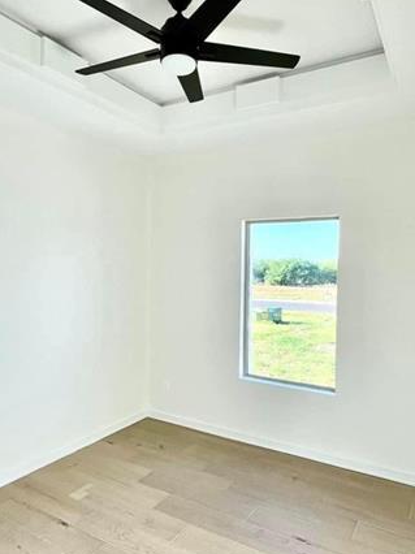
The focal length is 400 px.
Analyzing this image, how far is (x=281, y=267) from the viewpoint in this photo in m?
3.75

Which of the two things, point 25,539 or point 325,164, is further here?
point 325,164

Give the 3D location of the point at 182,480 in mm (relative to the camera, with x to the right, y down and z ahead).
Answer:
(-192, 1575, 3095)

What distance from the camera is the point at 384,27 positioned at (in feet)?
6.43

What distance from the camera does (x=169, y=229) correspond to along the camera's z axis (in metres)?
4.27

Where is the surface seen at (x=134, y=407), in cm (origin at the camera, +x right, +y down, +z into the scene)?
(-78, 140, 428)

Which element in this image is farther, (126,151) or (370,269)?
(126,151)

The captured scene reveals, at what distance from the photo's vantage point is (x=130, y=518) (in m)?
2.60

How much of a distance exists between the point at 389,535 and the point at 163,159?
372 centimetres

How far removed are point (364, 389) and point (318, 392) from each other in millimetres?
399

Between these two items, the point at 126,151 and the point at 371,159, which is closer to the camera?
the point at 371,159

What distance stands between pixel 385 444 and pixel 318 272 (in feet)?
4.84

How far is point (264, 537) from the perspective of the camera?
8.02 ft

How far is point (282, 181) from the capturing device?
142 inches

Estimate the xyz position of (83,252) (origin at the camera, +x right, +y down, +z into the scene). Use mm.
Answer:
(-1132, -216, 3681)

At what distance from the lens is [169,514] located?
266 cm

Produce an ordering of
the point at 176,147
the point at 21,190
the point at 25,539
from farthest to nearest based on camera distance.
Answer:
the point at 176,147, the point at 21,190, the point at 25,539

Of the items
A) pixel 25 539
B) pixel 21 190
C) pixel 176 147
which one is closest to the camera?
pixel 25 539

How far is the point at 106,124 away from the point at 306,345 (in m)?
2.55

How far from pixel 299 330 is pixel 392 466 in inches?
49.9

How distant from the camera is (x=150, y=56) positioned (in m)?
2.07

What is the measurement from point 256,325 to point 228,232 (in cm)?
95

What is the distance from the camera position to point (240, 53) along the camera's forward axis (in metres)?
2.01
